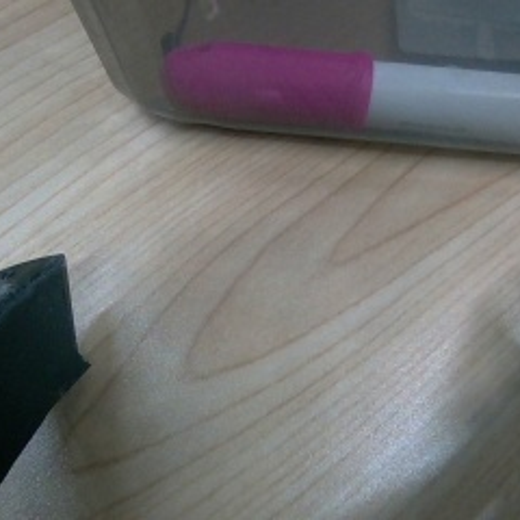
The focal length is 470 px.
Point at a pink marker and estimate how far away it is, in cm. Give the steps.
Pixel: (232, 81)
Edge pixels: (439, 137), (446, 68)
Size in the image = sqrt((446 - 439)^2 + (137 - 68)^2) = 69 px
Actual size ≈ 1.5 cm
Depth = focal length * actual size / size in the image = 470 * 1.5 / 69 = 10.2 cm
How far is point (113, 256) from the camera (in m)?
0.108
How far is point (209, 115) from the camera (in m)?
0.113
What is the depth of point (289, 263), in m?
0.108
